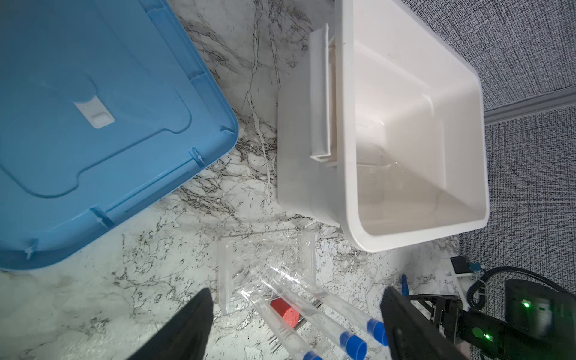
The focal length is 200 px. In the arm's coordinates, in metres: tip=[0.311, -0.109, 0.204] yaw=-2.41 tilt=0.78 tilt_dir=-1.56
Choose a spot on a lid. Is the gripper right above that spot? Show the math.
Lid: pixel (118, 118)
Where the gripper would land: (209, 239)
Error right in the picture ≈ -0.095 m
Error up in the picture ≈ 0.127 m
Picture right, in the arm's axes = (cos(yaw), sin(yaw)) = (cos(-2.41), sin(-2.41)) = (-0.744, -0.668)
Picture up, in the arm's axes = (-sin(yaw), cos(yaw)) = (0.668, -0.744)
Move = error right · picture right + error up · picture up = -0.095 · (-0.744, -0.668) + 0.127 · (0.668, -0.744) = (0.156, -0.031) m
Target = tip + move = (0.311, -0.109) + (0.156, -0.031) = (0.467, -0.140) m
Distance to move = √(0.156² + (-0.031)²) = 0.159 m
Lined up (within 0.02 m)? 0.159 ≥ 0.02, so no
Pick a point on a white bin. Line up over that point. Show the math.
White bin: pixel (382, 148)
Where the gripper would land: (209, 239)
Error right in the picture ≈ 0.362 m
Error up in the picture ≈ 0.160 m
Picture right, in the arm's axes = (cos(yaw), sin(yaw)) = (cos(-2.41), sin(-2.41)) = (-0.744, -0.668)
Picture up, in the arm's axes = (-sin(yaw), cos(yaw)) = (0.668, -0.744)
Move = error right · picture right + error up · picture up = 0.362 · (-0.744, -0.668) + 0.160 · (0.668, -0.744) = (-0.162, -0.361) m
Target = tip + move = (0.311, -0.109) + (-0.162, -0.361) = (0.149, -0.470) m
Distance to move = √((-0.162)² + (-0.361)²) = 0.396 m
Already lined up (within 0.02 m)? 0.396 ≥ 0.02, so no
